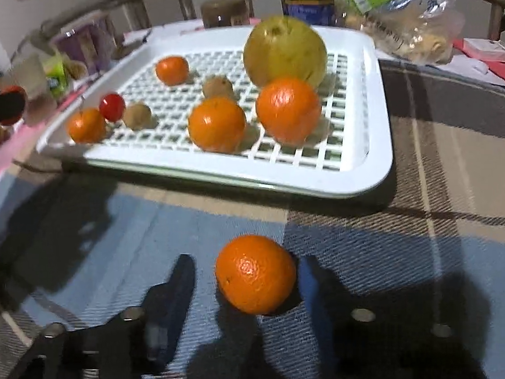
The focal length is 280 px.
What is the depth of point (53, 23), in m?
0.621
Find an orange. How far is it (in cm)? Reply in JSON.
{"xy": [254, 273], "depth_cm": 11.4}
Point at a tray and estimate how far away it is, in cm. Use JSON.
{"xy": [372, 143], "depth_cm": 14.7}
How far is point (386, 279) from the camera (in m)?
0.128
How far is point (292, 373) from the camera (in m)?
0.108
